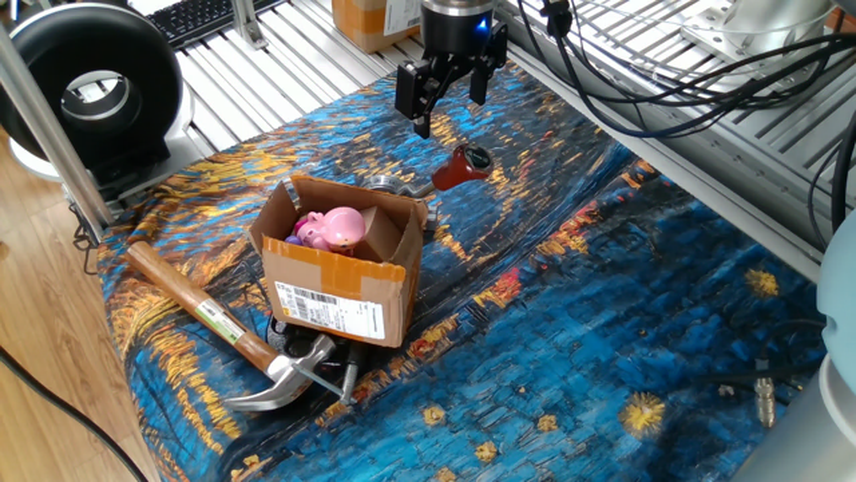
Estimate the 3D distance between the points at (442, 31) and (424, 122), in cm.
11.5
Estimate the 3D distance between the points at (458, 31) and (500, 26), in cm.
9.4
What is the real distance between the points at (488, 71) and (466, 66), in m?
0.045
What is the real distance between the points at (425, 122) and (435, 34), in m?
0.107
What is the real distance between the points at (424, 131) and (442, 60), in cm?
9.1
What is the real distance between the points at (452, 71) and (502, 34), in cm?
8.1
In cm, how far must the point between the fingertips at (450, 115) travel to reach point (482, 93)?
4.7
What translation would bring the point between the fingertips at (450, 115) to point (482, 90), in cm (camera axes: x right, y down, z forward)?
3.8, -3.0, -0.3
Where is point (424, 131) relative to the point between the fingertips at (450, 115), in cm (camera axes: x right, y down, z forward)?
-3.0, 2.5, -3.2
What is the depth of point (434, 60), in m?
0.647
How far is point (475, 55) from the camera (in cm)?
67.1
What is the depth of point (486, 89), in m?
0.741
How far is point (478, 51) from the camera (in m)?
0.684
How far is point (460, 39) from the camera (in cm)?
62.0
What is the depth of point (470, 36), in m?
0.620
